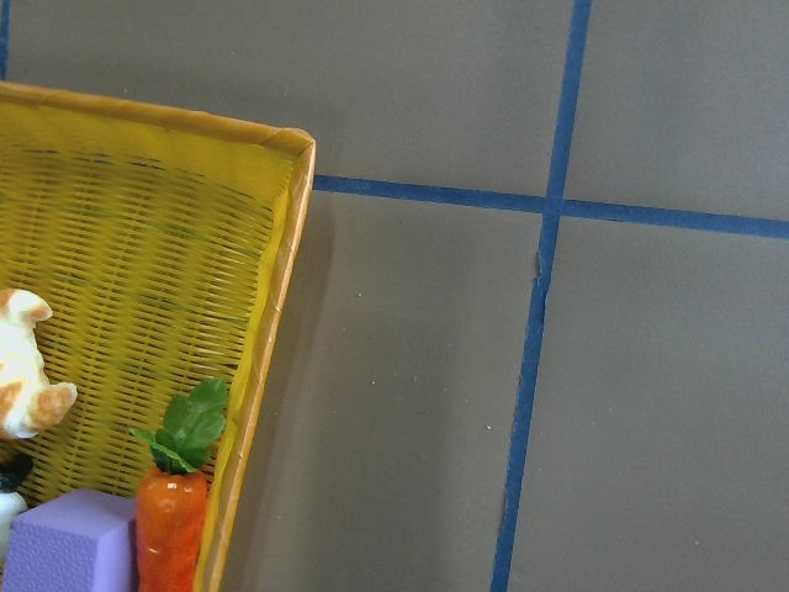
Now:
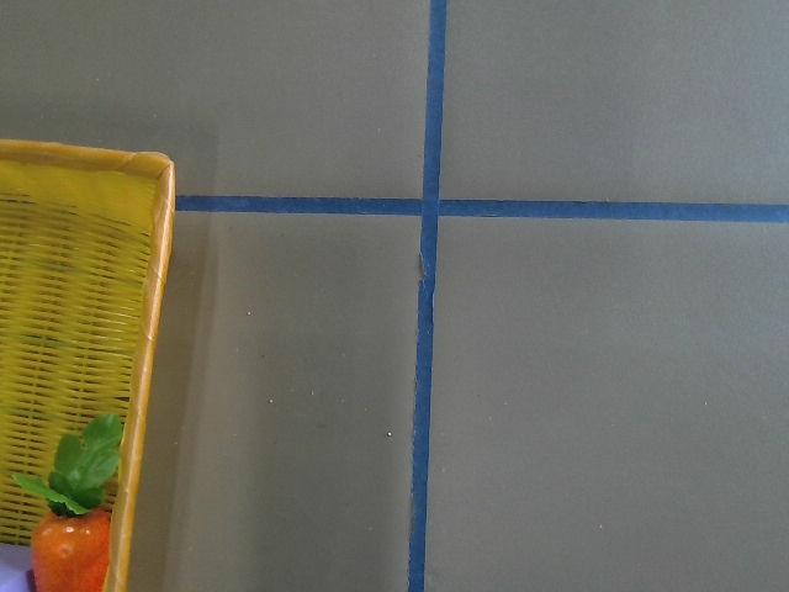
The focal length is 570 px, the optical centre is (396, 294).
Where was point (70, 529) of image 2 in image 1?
[174, 486]
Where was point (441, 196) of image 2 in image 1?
[566, 196]
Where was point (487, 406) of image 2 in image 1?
[591, 410]
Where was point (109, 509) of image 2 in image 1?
[208, 471]
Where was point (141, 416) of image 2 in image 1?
[261, 383]
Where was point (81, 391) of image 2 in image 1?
[191, 354]
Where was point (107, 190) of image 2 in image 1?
[242, 162]
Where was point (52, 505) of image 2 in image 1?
[158, 460]
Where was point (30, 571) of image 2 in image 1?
[132, 521]
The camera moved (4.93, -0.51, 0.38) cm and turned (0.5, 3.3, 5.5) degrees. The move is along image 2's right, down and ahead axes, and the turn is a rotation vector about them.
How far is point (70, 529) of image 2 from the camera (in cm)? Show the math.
Match in image 1: (174, 486)
Lens distortion: small
Without the rotation = (174, 486) rotated by (-0.5, -3.3, -5.5) degrees = (155, 519)
Parallax in x = 155 - 70 = 85 px
Pixels from centre = 155 - 396 = -241 px
Depth = (focal length * move right - pixels from centre * move ahead) / parallax = (570 * 4.93 - (-241) * 0.38) / 85 = (2810.1 - (-91.58)) / 85 = 2901.68 / 85 = 34.1 cm
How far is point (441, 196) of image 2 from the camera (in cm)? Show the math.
Match in image 1: (566, 196)
Lens distortion: small
Without the rotation = (566, 196) rotated by (-0.5, -3.3, -5.5) degrees = (521, 189)
Parallax in x = 521 - 441 = 80 px
Pixels from centre = 521 - 396 = 125 px
Depth = (focal length * move right - pixels from centre * move ahead) / parallax = (570 * 4.93 - 125 * 0.38) / 80 = (2810.1 - 47.5) / 80 = 2762.6 / 80 = 34.5 cm
